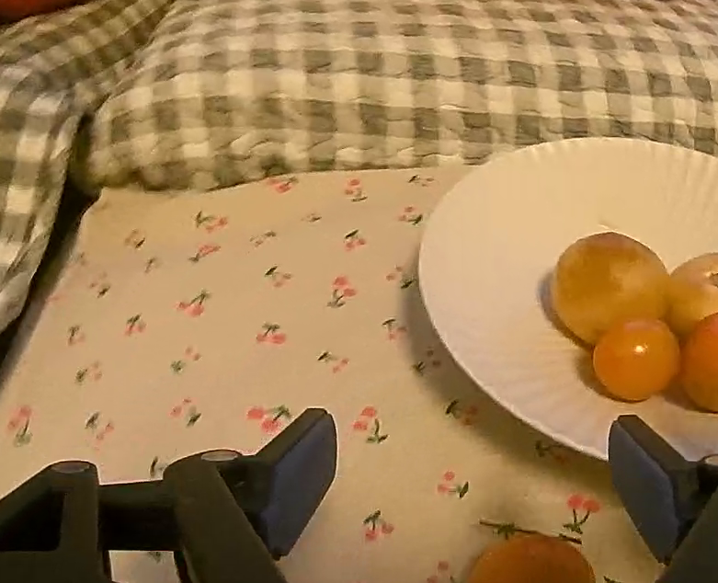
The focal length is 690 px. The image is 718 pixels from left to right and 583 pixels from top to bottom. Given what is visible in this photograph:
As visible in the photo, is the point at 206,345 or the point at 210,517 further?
the point at 206,345

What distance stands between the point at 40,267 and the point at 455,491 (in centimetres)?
24.7

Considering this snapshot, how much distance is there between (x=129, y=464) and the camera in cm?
25.5

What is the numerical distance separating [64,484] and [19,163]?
278mm

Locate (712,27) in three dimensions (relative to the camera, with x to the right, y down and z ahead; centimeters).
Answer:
(24.7, -19.1, 41.8)

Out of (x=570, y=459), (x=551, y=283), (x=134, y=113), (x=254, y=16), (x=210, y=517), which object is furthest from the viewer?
(x=254, y=16)

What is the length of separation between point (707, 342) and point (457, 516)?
110 millimetres

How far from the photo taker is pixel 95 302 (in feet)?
1.053

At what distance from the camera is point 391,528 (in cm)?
23.2

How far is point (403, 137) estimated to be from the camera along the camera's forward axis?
38.1 cm

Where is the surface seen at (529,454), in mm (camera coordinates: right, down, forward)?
(64, 63, 251)

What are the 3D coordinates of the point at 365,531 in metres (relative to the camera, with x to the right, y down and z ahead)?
(0.000, 0.084, 0.232)

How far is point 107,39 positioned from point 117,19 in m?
0.034

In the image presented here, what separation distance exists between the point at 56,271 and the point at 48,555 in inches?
11.74

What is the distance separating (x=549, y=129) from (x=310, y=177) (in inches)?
5.53

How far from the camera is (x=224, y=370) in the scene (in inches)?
11.41

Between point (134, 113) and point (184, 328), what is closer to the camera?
point (184, 328)

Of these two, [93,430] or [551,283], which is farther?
[551,283]

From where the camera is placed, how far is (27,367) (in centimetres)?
29.1

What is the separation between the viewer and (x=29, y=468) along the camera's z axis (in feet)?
0.825

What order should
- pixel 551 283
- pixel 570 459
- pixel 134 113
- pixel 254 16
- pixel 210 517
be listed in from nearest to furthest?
pixel 210 517 < pixel 570 459 < pixel 551 283 < pixel 134 113 < pixel 254 16

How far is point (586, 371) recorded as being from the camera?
25.9 cm

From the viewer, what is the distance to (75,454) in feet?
0.845
